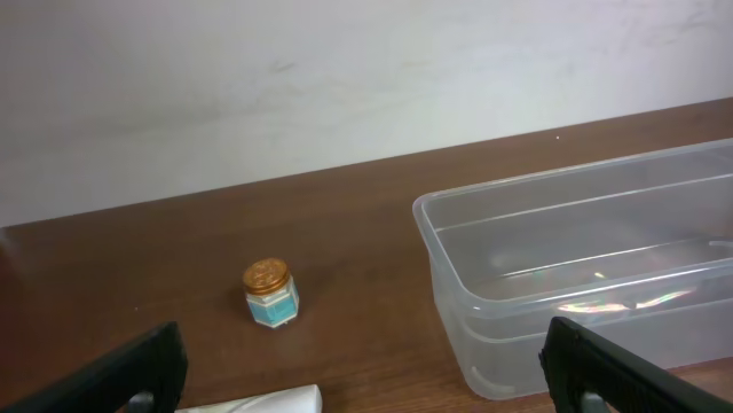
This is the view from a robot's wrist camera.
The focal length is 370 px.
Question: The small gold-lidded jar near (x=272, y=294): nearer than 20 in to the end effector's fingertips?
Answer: Yes.

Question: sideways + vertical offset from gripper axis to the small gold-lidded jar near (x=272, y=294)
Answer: Left: 3.2 in, down: 5.2 in.

